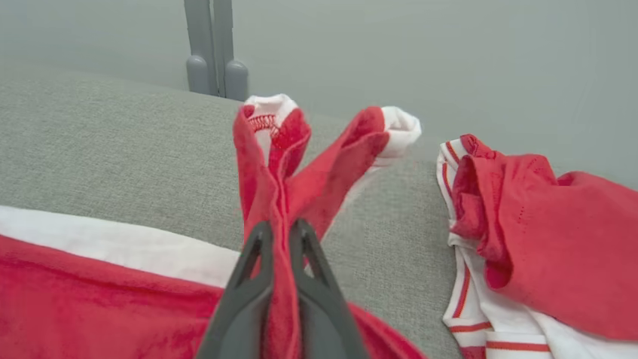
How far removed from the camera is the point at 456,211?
26.3 cm

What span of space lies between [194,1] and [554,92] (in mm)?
570

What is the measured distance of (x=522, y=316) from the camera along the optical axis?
0.205 m

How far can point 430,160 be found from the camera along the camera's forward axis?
0.335m

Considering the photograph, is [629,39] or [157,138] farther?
[629,39]

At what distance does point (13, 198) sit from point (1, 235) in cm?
8.8

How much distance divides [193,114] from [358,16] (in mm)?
341

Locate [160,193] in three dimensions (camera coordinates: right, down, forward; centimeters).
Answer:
(-11.1, 1.0, 25.0)

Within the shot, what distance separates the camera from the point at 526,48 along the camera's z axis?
575 mm

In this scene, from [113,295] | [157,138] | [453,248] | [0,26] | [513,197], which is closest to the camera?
[113,295]

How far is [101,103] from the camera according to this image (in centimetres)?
32.1

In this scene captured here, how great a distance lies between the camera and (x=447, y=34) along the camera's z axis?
0.574 meters

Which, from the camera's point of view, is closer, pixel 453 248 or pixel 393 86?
pixel 453 248

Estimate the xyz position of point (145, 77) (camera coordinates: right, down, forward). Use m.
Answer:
(-0.330, -0.195, 0.681)

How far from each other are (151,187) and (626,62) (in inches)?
25.72

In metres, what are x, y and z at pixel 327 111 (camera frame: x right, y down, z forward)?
(0.014, -0.122, 0.691)

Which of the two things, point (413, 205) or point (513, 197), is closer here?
point (513, 197)

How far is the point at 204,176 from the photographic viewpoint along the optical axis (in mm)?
270

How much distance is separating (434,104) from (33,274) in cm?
62.0

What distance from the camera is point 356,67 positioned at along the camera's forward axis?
0.626m

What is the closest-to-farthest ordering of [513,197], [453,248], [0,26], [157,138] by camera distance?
[513,197] → [453,248] → [157,138] → [0,26]

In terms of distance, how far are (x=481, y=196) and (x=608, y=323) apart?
9.1 cm

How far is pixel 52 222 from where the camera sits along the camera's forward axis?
16.9cm
